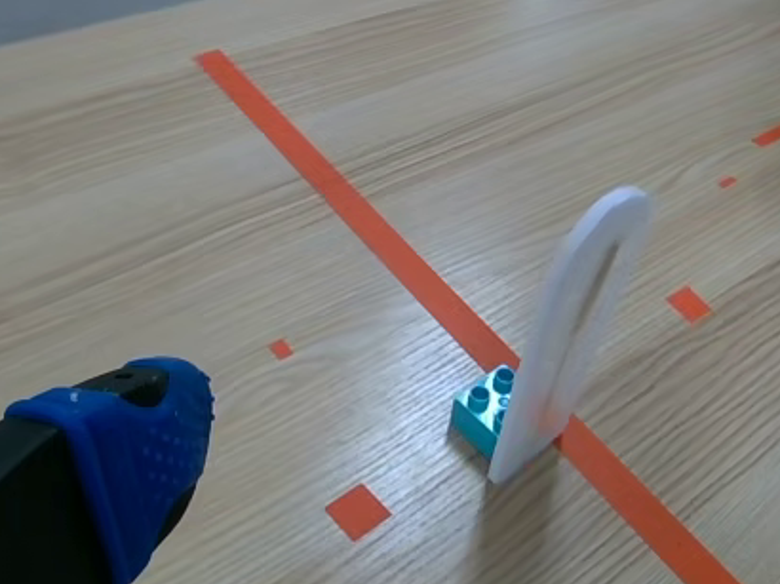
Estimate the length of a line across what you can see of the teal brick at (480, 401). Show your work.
True span ≈ 3.4 cm
Opposite edges: (470, 442), (489, 371)
Apparent span = √((489 - 470)² + (442 - 371)²) = 73 px
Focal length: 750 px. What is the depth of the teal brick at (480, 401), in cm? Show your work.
Distance from the camera = focal length · true span / apparent span = 750 · 3.4 / 73 = 34.9 cm
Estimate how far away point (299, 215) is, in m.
0.407
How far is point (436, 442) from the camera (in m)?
0.334
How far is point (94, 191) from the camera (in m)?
0.397
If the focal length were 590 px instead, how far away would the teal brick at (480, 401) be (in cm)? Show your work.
Distance from the camera = focal length · true span / apparent span = 590 · 3.4 / 73 = 27.5 cm
